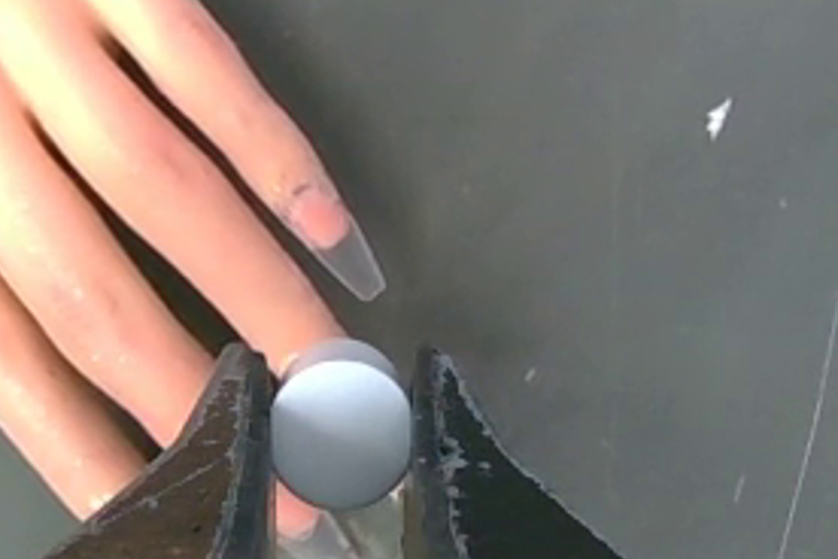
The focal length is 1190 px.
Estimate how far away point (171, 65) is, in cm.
18.3
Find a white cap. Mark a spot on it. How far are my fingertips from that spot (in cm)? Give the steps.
Where the fingertips would meet: pixel (355, 375), depth ≈ 14.9 cm
White cap: pixel (341, 417), depth ≈ 12.2 cm
Forward = object depth − fingertip depth = 12.2 − 14.9 = -2.7 cm
Right of the fingertips ≈ -0.1 cm
Down from the fingertips ≈ 0.1 cm
Distance = √(forward² + right² + down²) = √((-2.7)² + (-0.1)² + 0.1²) = 2.7 cm
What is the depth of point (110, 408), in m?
0.195
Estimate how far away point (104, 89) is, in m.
0.183
